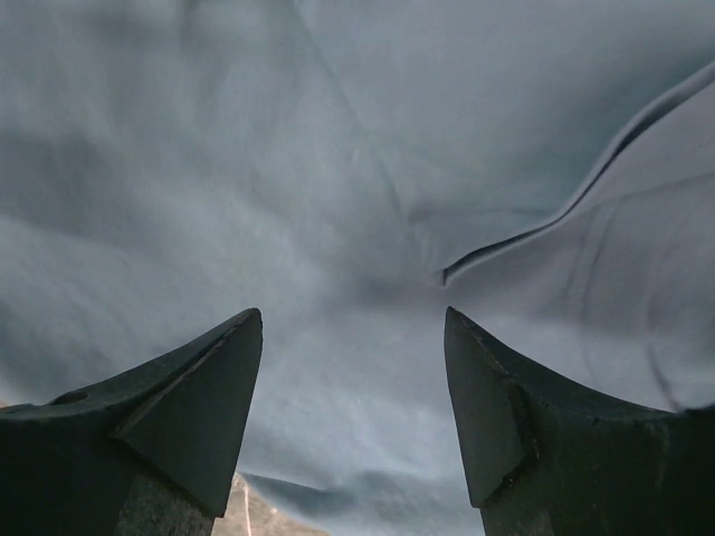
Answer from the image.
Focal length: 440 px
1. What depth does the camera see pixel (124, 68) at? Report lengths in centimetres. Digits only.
17.3
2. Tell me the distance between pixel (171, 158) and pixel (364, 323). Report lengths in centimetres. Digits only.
10.9
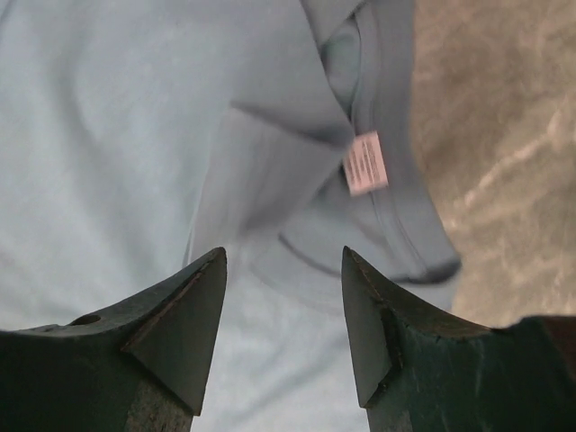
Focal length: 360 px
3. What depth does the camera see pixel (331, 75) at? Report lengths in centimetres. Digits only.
16.1
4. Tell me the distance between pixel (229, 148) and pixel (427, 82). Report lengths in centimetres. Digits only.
9.9
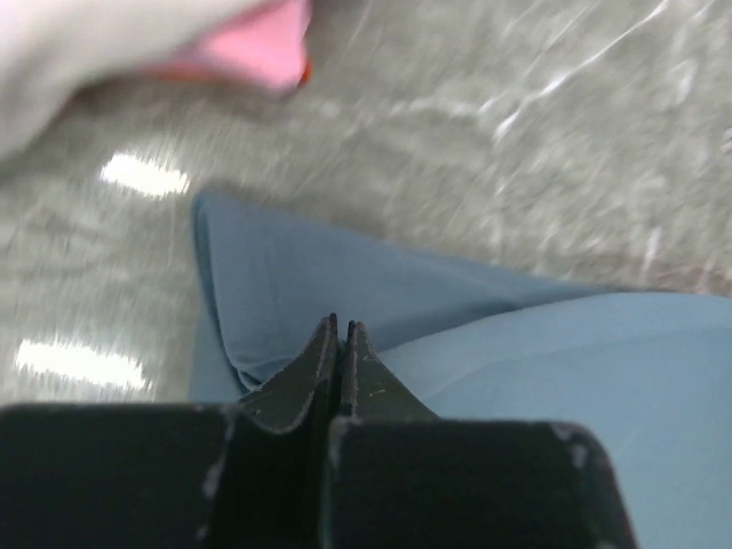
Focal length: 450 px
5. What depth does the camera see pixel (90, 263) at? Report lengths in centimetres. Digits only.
19.0
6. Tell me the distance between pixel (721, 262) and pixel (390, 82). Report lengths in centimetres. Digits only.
28.5
